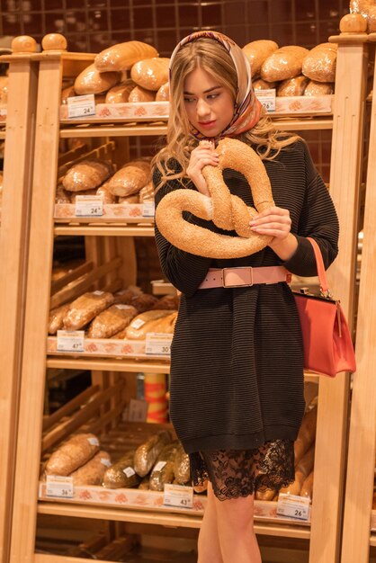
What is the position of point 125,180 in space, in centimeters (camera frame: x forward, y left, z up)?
(308, 22, 36)

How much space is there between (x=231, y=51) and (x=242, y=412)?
2.98 ft

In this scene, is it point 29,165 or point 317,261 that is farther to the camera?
point 29,165

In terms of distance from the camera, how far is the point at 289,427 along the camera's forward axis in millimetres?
2262

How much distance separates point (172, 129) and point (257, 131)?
9.0 inches

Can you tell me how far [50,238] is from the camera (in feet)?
10.1

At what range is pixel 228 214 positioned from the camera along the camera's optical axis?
211cm

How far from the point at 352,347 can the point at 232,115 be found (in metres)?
0.71

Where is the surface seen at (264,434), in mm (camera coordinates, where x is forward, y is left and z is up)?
(2223, -198, -395)

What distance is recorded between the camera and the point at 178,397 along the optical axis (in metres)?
2.24

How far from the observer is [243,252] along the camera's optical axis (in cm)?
213

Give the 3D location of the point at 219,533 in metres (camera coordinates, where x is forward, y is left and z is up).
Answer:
(2.31, -0.08, -0.68)

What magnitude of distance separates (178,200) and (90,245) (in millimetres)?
1582

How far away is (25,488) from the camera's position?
10.2ft

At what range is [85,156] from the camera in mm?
3461

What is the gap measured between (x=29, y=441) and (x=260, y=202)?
147 centimetres

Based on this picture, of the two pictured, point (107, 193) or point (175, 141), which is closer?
point (175, 141)

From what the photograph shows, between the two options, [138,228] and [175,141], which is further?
[138,228]

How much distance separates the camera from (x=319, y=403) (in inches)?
112

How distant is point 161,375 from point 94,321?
859 mm

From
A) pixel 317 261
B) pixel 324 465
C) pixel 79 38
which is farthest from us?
pixel 79 38

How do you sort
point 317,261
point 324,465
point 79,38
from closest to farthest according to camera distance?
point 317,261, point 324,465, point 79,38

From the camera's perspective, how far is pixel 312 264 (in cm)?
220
